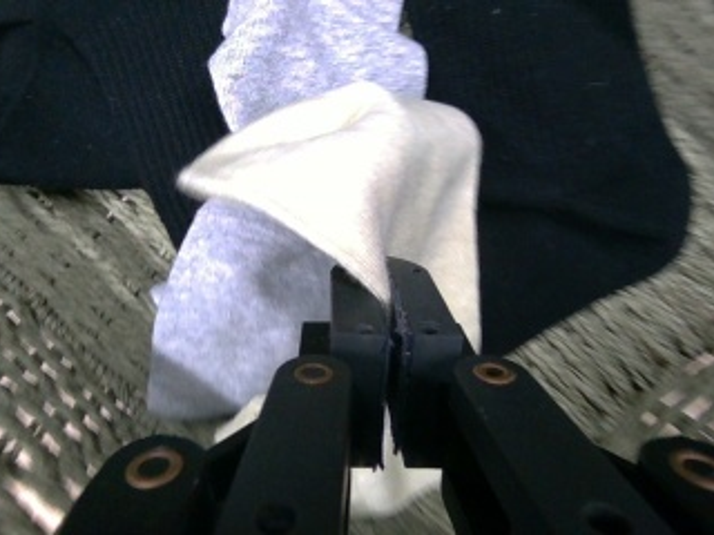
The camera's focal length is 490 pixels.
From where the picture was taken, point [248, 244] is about 147 millimeters away.
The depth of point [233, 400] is 160 millimeters.
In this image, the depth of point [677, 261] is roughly 177 millimeters.
